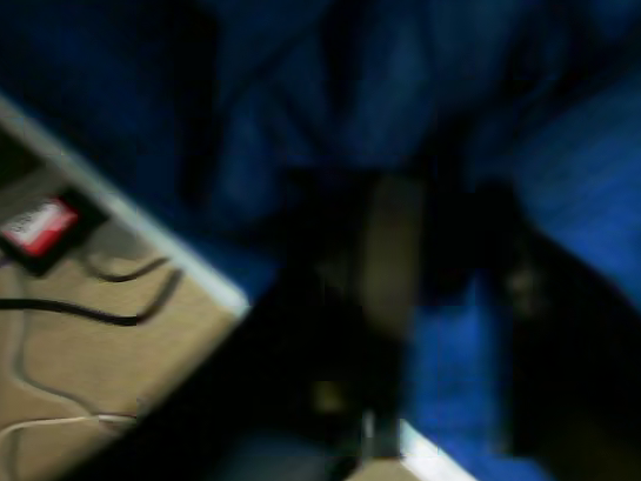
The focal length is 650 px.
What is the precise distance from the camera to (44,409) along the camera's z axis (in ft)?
3.453

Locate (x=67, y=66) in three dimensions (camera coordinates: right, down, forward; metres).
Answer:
(-0.047, -0.033, 0.137)

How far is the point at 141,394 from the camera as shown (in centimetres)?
103.5

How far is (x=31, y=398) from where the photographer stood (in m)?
1.044

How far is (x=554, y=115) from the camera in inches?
4.52

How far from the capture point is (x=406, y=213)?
0.098m

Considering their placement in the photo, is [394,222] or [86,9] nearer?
[394,222]

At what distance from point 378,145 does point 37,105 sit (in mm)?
68

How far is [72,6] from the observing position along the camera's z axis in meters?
0.136

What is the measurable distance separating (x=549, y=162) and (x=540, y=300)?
0.142 ft

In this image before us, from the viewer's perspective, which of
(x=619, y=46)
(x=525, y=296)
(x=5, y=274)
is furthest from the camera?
(x=5, y=274)

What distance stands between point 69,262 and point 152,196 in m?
0.874

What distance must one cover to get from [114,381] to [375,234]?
1.004 meters

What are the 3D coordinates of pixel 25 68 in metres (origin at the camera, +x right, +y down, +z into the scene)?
(-0.055, -0.033, 0.138)

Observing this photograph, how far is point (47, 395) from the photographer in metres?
1.041

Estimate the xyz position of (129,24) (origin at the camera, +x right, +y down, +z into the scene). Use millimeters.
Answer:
(-35, -41, 135)

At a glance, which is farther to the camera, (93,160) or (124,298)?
(124,298)

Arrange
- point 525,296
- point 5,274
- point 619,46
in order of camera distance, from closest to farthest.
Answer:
1. point 525,296
2. point 619,46
3. point 5,274

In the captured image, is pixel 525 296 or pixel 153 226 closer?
pixel 525 296

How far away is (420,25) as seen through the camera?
11.8 centimetres

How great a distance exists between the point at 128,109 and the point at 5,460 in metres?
1.115

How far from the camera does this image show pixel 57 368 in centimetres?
102.4

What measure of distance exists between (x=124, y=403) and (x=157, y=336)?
0.435 ft
